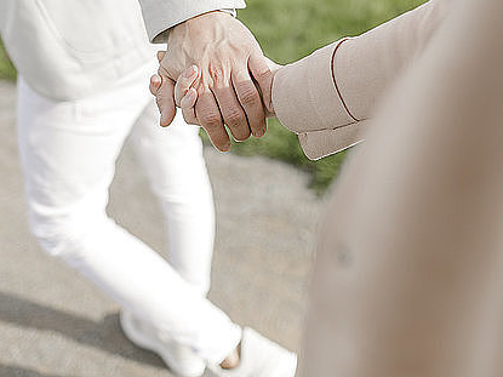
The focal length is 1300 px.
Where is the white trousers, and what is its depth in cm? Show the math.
Position in the image: (83, 203)
Endpoints: (22, 79), (221, 360)
Size in the image = sqrt((221 - 22)^2 + (360 - 79)^2) = 344 px
True size: about 63.0 cm
Distance = focal length * true size / size in the image = 1300 * 63.0 / 344 = 238.1 cm
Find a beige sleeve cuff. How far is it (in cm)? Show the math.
Position in the image: (309, 93)
Endpoints: (309, 56), (310, 130)
Size in the image = sqrt((310 - 309)^2 + (130 - 56)^2) = 74 px
True size: about 9.9 cm
Distance = focal length * true size / size in the image = 1300 * 9.9 / 74 = 173.9 cm
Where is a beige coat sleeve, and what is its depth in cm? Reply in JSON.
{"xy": [352, 78], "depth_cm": 167.9}
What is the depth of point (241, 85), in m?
1.846
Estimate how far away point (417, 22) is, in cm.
160.6
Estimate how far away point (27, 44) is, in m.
2.145
